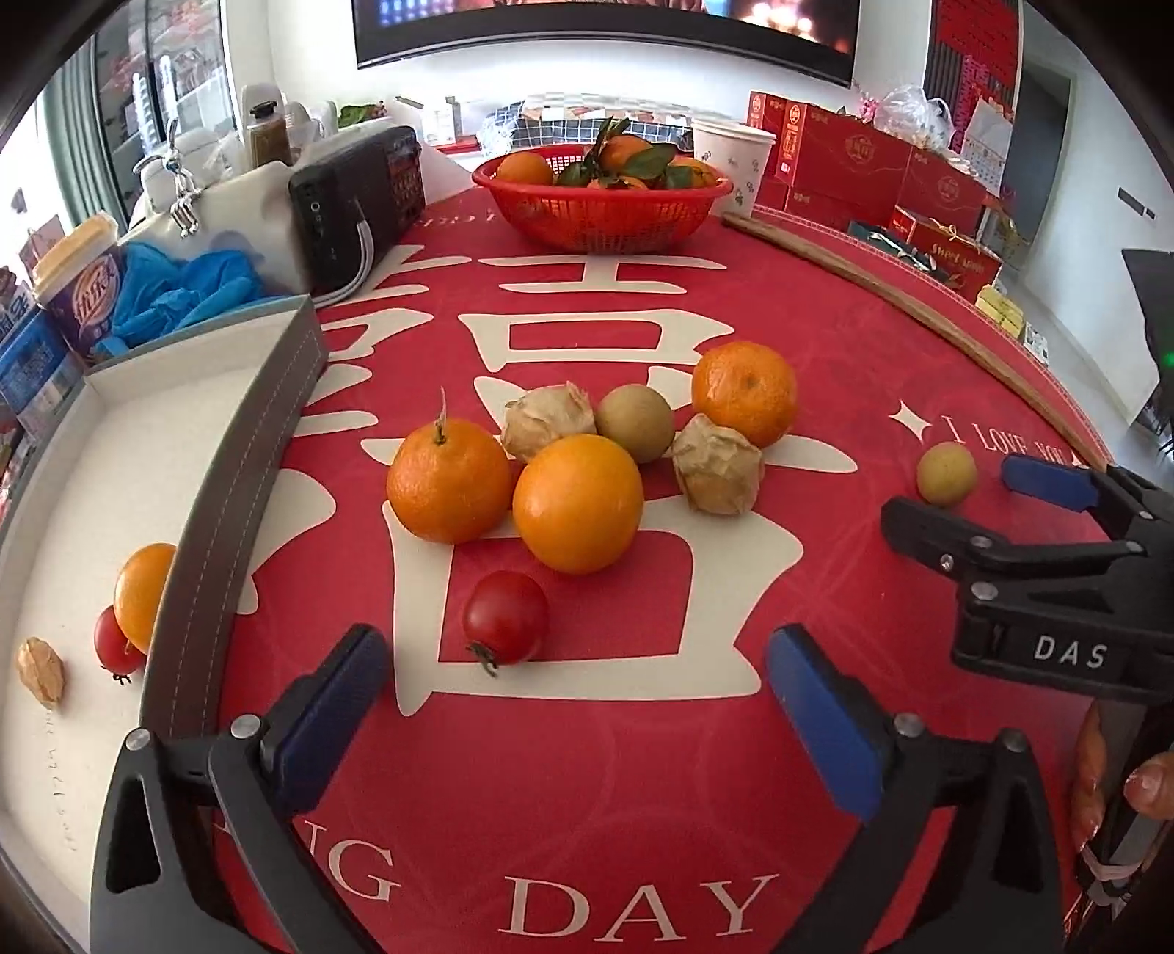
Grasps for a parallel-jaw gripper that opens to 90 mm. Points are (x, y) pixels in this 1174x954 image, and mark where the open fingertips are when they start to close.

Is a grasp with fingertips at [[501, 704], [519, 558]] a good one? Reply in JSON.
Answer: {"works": false, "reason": "blocked"}

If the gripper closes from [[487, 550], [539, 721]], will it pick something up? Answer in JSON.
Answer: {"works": false, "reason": "blocked"}

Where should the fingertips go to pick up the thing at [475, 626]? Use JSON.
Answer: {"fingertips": [[435, 621], [589, 632]]}

